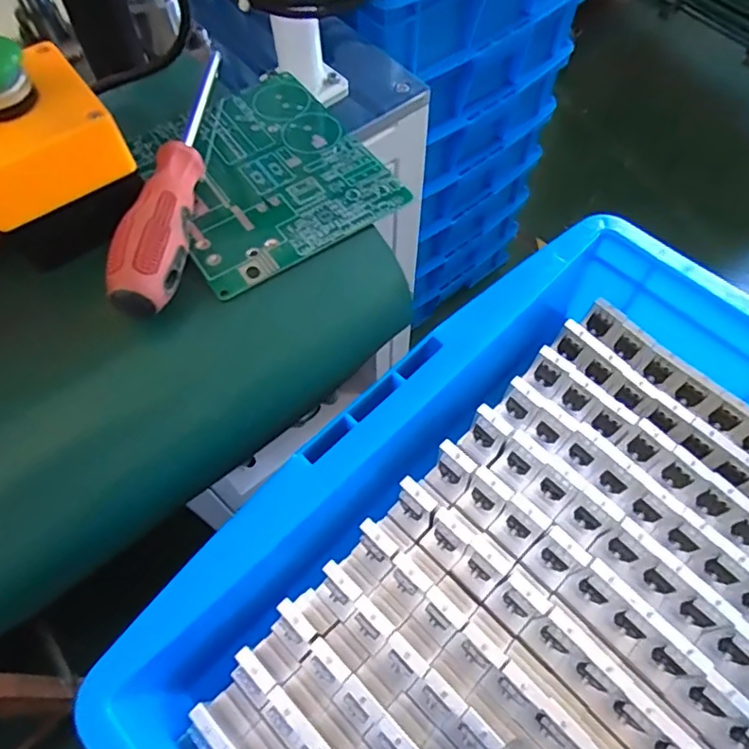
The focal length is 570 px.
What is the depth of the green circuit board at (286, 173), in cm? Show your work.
Edge pixels: (193, 260), (379, 160)
Real size across the line of sight ≈ 12.4 cm
Apparent size = sqrt((379 - 193)^2 + (260 - 160)^2) = 211 px
Distance = focal length * real size / apparent size = 570 * 12.4 / 211 = 33.5 cm
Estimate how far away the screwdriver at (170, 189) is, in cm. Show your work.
Edge pixels: (216, 50), (128, 312)
Real size across the line of sight ≈ 15.0 cm
Apparent size = sqrt((216 - 128)^2 + (312 - 50)^2) = 276 px
Distance = focal length * real size / apparent size = 570 * 15.0 / 276 = 31.0 cm
